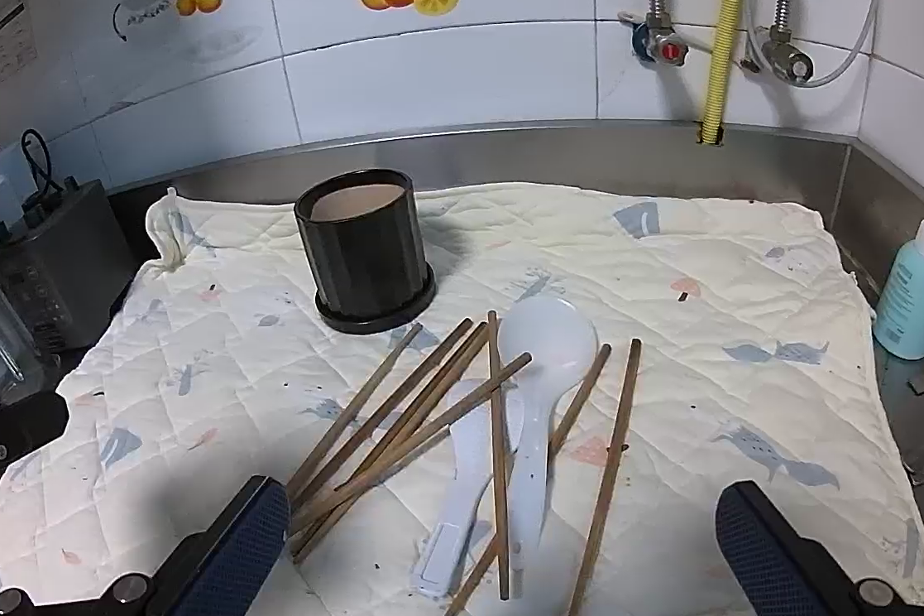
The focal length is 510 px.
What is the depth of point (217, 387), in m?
0.388
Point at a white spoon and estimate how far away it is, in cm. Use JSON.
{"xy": [545, 327], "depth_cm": 41.3}
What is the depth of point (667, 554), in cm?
25.4
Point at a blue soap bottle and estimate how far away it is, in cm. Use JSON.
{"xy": [917, 297], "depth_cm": 32.0}
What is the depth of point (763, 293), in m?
0.414
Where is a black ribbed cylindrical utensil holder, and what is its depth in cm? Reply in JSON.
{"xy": [356, 222], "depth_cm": 36.7}
